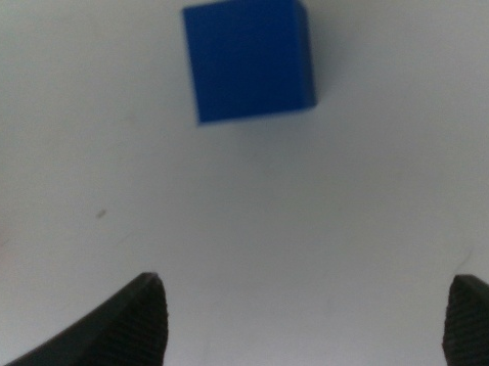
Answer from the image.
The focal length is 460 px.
[request] Along the gripper's pointing direction, would the blue cube lie beyond a 0.05 m advance?
[reply] yes
[request] How far do the fingertips need to slide left or right to match up with the blue cube? Answer in a sentence.
[reply] The left-right offset of the blue cube with respect to the end effector is 0.023 m to the left.
